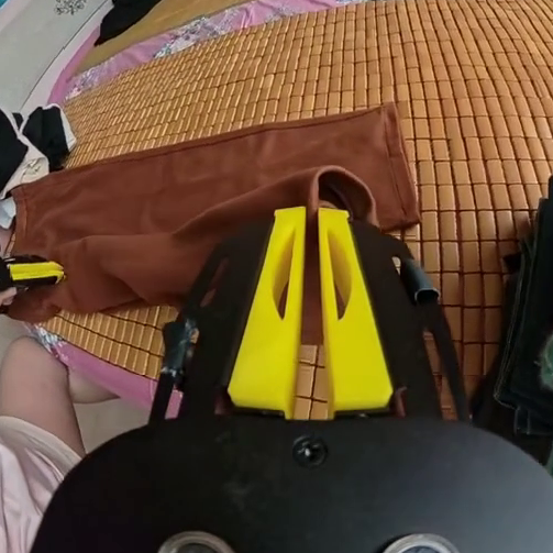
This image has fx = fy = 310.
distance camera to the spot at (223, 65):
49.5 cm
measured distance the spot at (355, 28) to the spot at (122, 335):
61.1 cm
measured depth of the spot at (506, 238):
24.3 cm
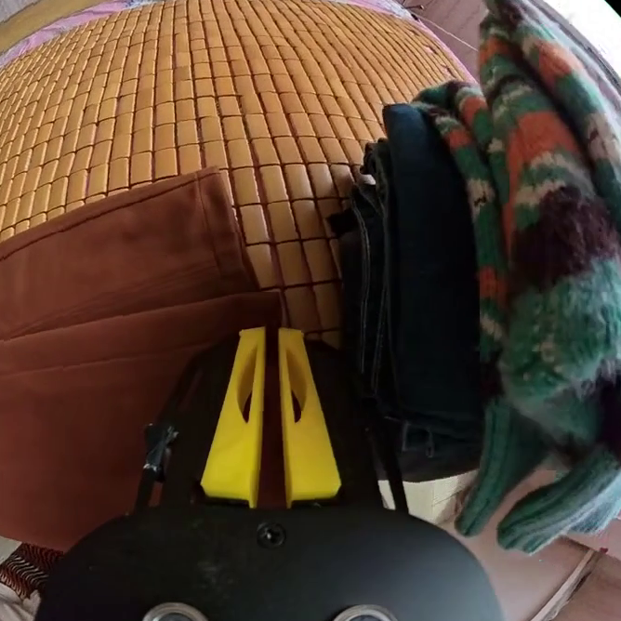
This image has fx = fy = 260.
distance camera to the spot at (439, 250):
10.0 cm
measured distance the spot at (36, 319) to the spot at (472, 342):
25.4 cm
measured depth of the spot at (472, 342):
8.8 cm
